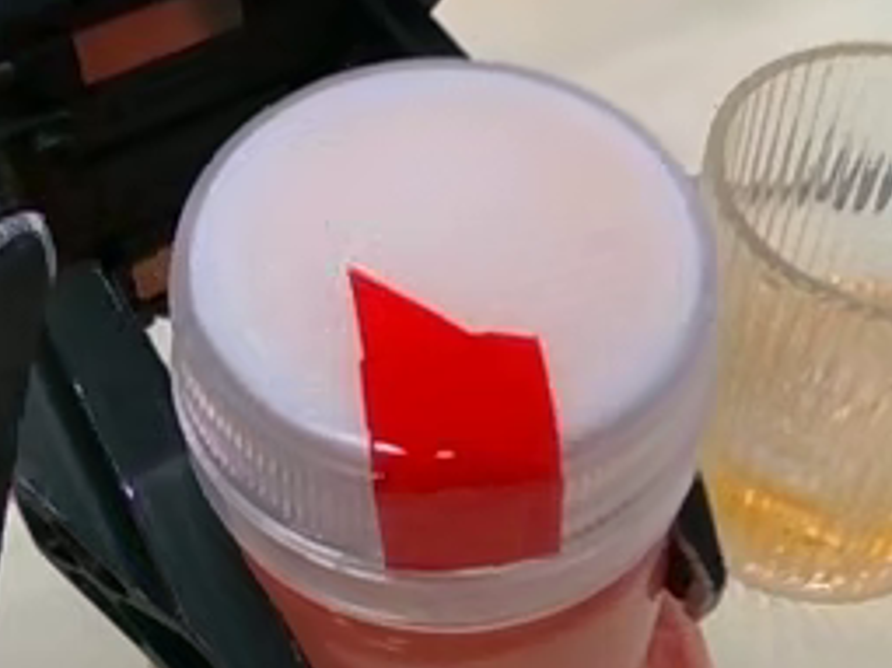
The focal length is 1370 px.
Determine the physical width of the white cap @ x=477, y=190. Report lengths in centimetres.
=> I'd say 3.5 centimetres.
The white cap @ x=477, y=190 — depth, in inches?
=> Estimated at 3.8 inches.
